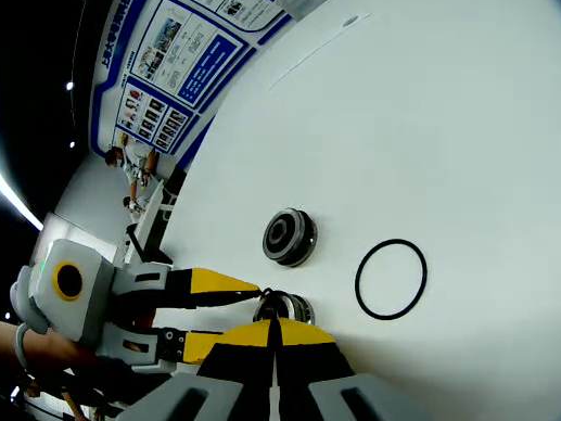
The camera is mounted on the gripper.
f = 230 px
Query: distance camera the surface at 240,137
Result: about 45.3 cm
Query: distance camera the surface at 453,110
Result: about 11.4 cm
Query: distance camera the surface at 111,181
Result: about 348.6 cm
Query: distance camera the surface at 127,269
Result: about 15.6 cm
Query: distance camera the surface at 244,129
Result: about 46.0 cm
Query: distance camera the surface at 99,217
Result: about 325.8 cm
